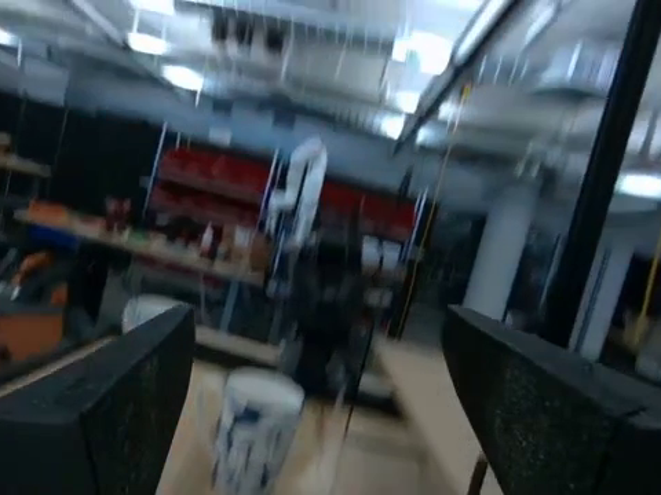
need to line up on the mug near (262, 398), how much each way
In inches, please. Answer in a sentence.
The end effector points straight at the mug near (262, 398) after shifting 1.3 inches left and 9.0 inches down.
how far forward along the gripper's pointing direction is the mug near (262, 398) relative to the finger tips
In inches, please. Answer in a sentence.
Along where the gripper points, the separation between its tips and the mug near (262, 398) is 10.5 inches.
